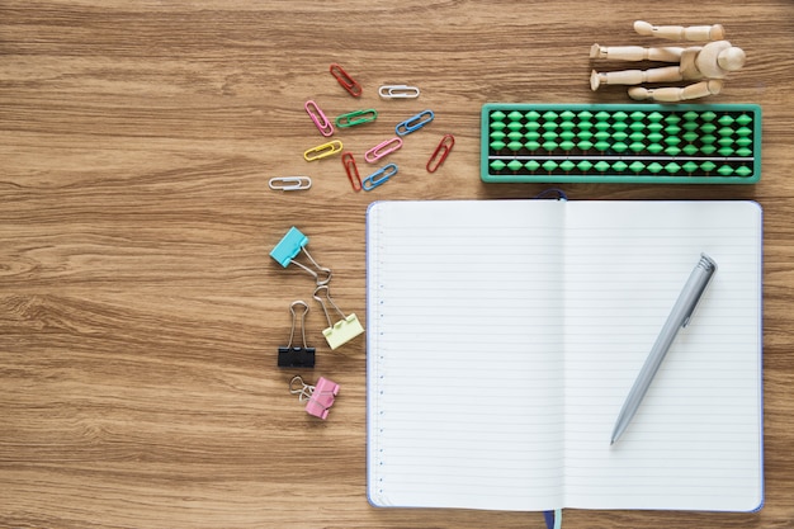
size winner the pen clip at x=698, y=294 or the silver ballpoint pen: silver ballpoint pen
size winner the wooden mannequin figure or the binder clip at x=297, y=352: wooden mannequin figure
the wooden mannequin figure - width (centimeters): 4.9
